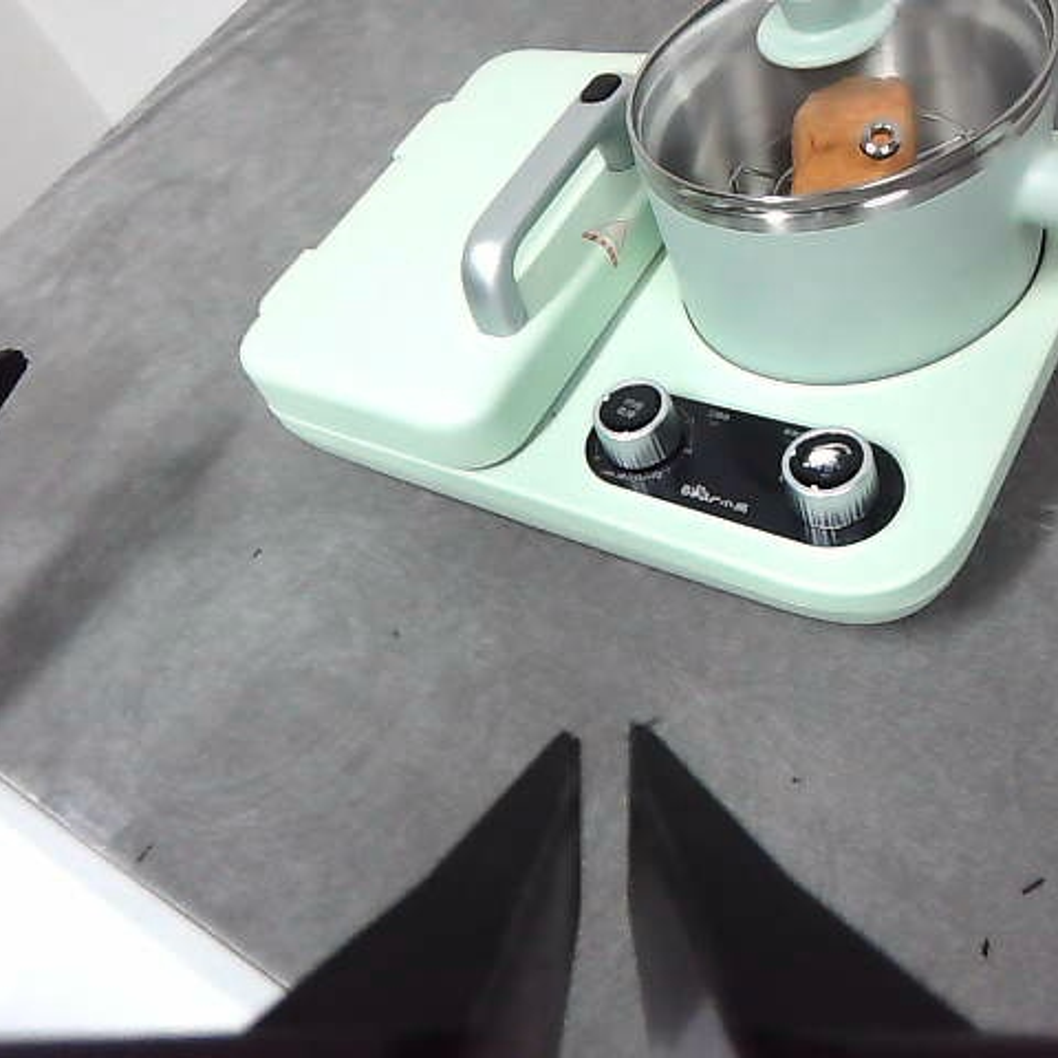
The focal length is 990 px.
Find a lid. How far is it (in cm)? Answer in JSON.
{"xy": [717, 104], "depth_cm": 39.0}
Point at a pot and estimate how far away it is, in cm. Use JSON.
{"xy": [858, 285], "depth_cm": 35.6}
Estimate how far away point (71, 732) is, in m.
0.491
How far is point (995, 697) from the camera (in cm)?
36.7
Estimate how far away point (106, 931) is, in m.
0.421
